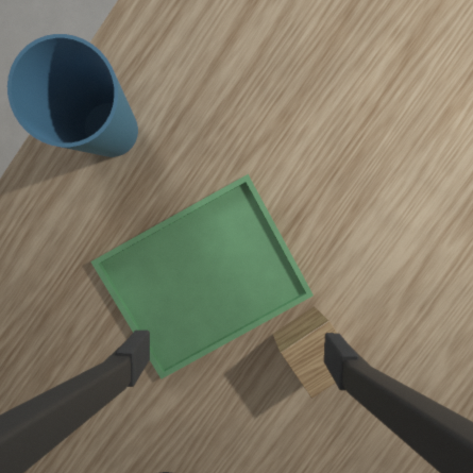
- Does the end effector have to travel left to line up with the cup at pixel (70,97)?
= Yes
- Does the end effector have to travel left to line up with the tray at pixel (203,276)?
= Yes
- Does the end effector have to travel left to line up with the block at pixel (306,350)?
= No
